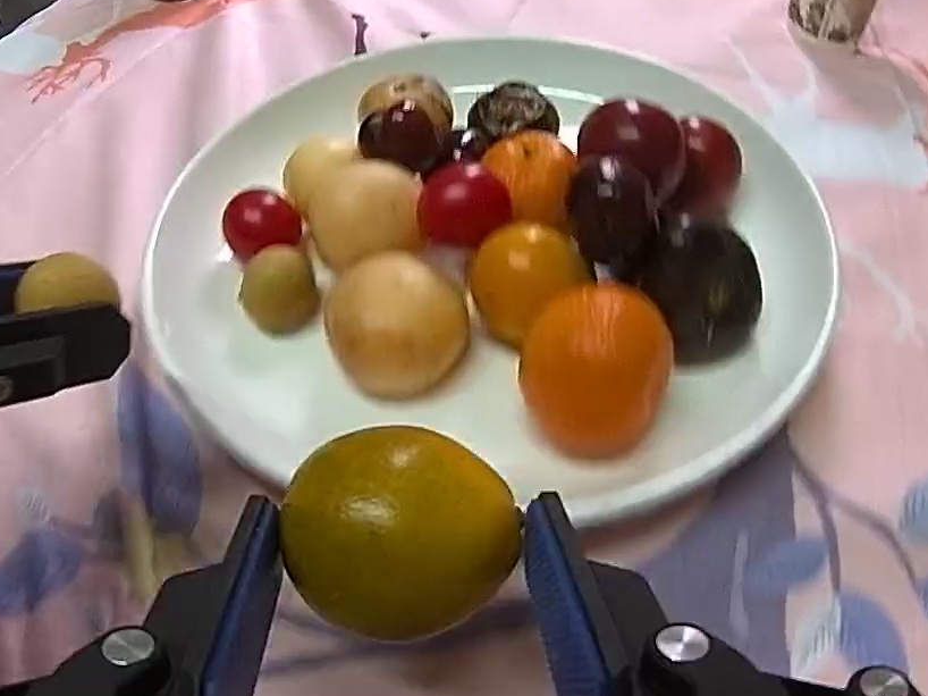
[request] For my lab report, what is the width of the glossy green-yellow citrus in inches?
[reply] around 1.5 inches
